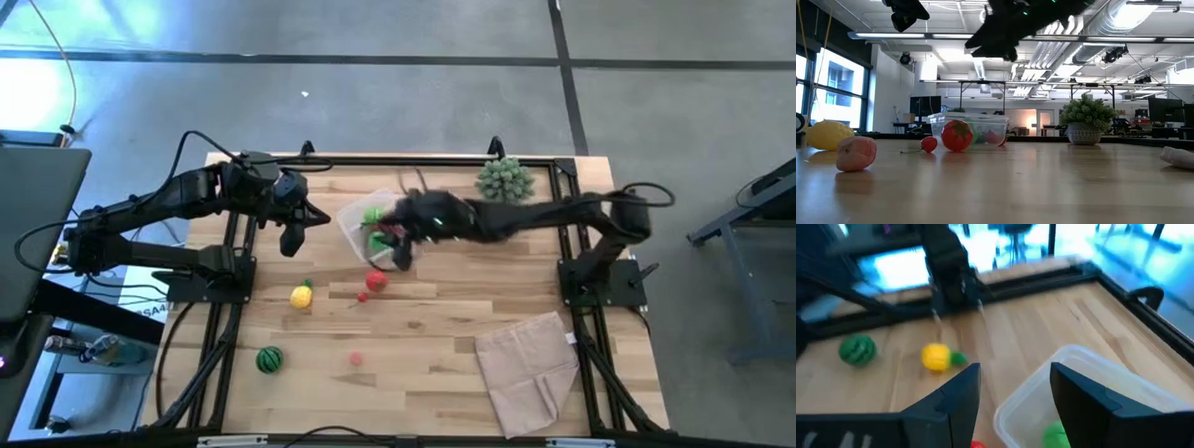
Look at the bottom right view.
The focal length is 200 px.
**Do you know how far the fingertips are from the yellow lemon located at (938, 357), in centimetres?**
26.3 cm

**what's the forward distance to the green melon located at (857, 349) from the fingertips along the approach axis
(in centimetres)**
23.5 cm

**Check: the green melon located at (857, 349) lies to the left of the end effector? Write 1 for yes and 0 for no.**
1

